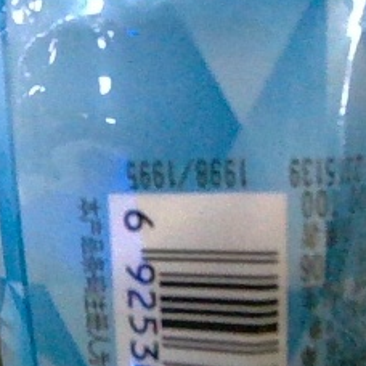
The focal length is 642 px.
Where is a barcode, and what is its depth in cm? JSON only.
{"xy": [212, 340], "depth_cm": 6.3}
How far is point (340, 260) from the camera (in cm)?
6.6
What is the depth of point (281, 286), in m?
0.063
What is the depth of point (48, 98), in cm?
6.5
